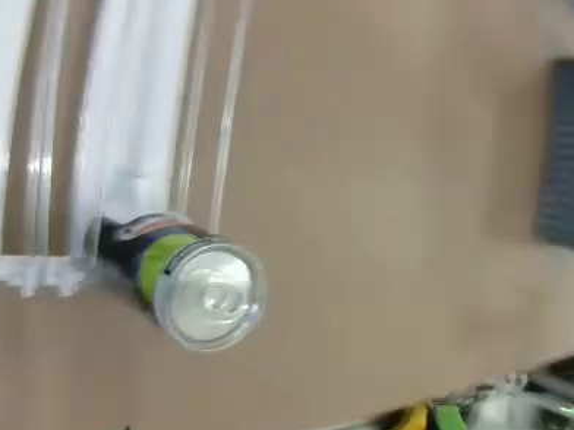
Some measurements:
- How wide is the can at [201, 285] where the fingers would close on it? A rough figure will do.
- 2 in
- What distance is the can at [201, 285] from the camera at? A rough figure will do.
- 10 in
